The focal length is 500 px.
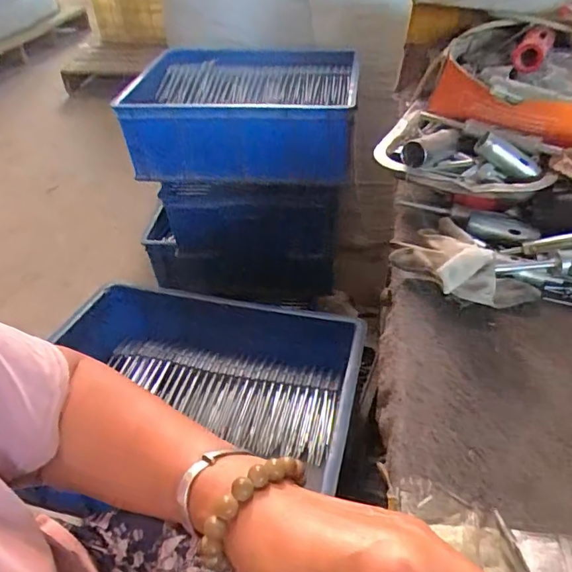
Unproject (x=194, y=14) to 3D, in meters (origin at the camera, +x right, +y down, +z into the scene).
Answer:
(-0.198, -0.589, 1.088)

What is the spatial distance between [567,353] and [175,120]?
686 millimetres

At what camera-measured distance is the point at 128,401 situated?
0.367 m

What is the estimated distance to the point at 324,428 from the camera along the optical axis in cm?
73.2

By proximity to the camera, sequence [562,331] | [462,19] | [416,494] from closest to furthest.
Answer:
[416,494] → [562,331] → [462,19]

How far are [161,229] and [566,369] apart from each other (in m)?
0.802

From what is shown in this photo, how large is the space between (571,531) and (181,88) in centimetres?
93.8

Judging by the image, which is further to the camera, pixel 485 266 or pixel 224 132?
pixel 224 132

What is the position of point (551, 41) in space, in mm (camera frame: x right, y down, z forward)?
(314, -290, 593)

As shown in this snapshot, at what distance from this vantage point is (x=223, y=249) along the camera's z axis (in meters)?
0.985

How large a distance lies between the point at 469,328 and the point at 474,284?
0.039m

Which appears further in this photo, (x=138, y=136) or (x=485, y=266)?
(x=138, y=136)

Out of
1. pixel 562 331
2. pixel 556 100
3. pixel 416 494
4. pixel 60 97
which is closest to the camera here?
pixel 416 494

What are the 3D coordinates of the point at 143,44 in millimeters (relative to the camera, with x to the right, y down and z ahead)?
(-635, -1074, 2231)

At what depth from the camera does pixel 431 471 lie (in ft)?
1.099

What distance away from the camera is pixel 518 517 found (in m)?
0.312

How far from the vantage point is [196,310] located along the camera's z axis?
29.48 inches

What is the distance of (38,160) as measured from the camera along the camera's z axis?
1636 millimetres

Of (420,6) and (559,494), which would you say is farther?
(420,6)

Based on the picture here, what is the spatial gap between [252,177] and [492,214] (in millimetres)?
486

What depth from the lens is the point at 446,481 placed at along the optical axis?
1.085 ft

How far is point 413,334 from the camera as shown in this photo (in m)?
0.422

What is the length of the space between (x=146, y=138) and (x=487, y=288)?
0.615m
